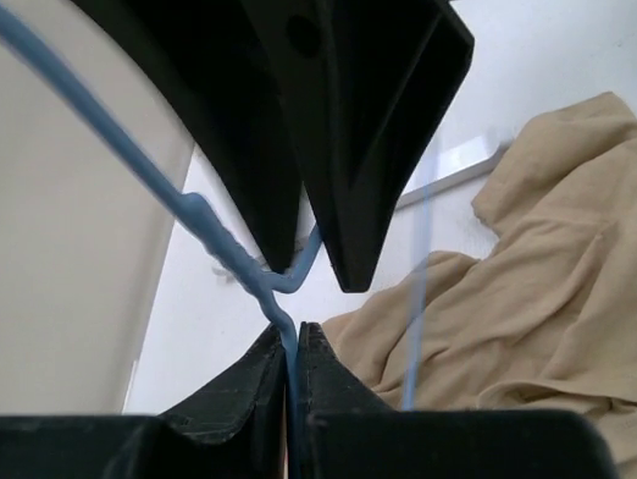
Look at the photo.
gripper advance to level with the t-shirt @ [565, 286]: 13.4 centimeters
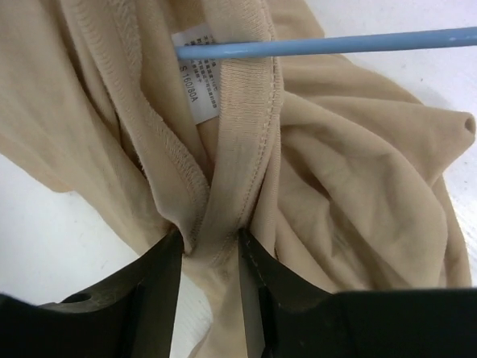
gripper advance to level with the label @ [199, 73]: 3.4 centimeters
